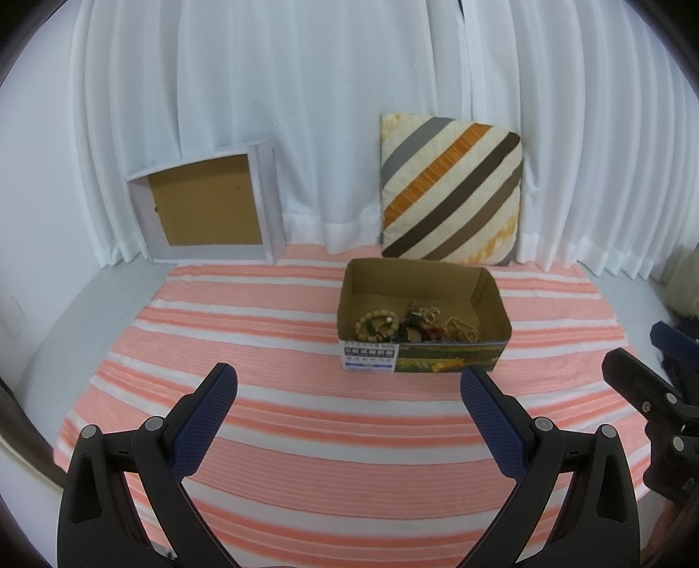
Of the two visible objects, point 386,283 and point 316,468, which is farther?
point 386,283

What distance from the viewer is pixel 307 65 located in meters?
0.46

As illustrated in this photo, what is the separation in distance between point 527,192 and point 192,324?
0.91 m

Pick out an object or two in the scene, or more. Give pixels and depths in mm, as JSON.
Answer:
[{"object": "open cardboard box", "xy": [494, 302], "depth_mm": 465}, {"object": "striped cushion", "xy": [450, 192], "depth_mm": 589}, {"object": "white curtain", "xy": [306, 109], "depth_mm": 537}]

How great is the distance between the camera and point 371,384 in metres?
0.42

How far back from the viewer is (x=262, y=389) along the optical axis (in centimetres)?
41.4

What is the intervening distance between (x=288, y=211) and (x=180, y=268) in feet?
1.24

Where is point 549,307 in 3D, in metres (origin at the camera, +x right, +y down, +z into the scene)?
(0.517, 0.047, 0.545)

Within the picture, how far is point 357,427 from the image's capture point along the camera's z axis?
364mm

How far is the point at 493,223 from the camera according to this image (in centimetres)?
61.1

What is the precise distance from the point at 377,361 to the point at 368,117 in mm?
548

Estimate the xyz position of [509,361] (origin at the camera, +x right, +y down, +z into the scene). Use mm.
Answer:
(310, 139, 436)

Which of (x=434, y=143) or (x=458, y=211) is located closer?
(x=434, y=143)

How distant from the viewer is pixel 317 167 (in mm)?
631

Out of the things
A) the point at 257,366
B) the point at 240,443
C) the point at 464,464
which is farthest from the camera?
the point at 257,366

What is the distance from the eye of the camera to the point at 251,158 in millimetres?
519

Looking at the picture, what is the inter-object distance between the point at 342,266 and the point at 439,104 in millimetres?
508

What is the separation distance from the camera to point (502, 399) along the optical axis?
0.265 feet
